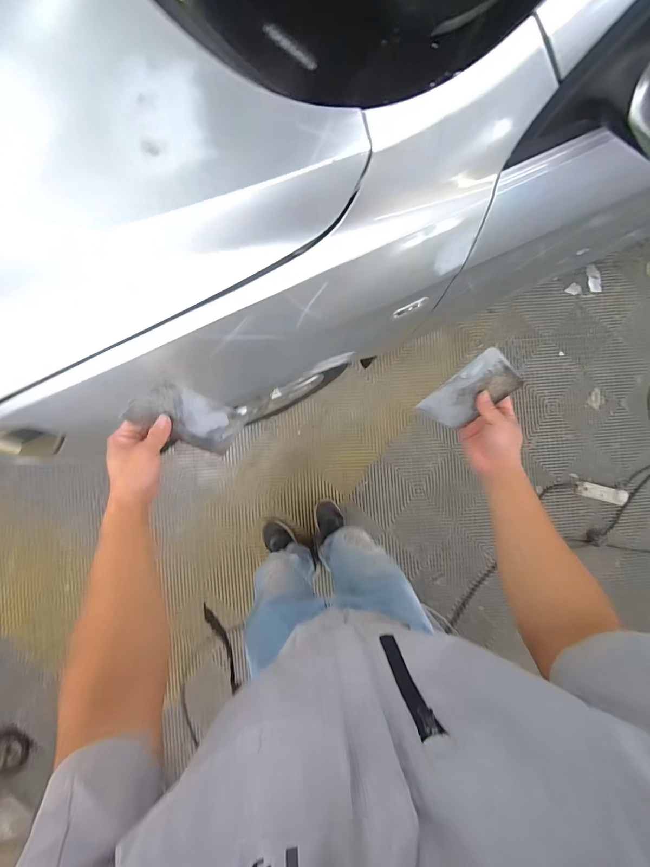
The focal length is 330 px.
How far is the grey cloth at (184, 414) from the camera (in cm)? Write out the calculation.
Endpoints: (133, 400), (230, 447)
Real size ≈ 13.8 cm
Apparent size = √((230 - 133)² + (447 - 400)²) = 108 px
Depth = focal length · real size / apparent size = 330 · 13.8 / 108 = 42.2 cm
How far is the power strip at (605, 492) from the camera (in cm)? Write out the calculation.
Endpoints: (576, 488), (627, 500)
Real size ≈ 22.0 cm
Apparent size = √((627 - 576)² + (500 - 488)²) = 52 px
Depth = focal length · real size / apparent size = 330 · 22.0 / 52 = 139.6 cm
